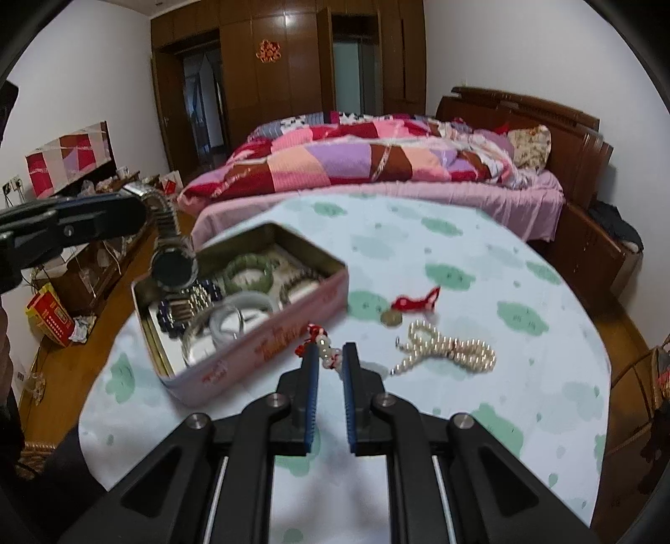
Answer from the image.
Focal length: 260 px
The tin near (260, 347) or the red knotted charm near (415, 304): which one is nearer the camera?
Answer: the tin
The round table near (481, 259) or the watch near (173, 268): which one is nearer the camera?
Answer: the watch
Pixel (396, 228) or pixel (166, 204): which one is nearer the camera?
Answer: pixel (166, 204)
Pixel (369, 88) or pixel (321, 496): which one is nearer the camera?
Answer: pixel (321, 496)
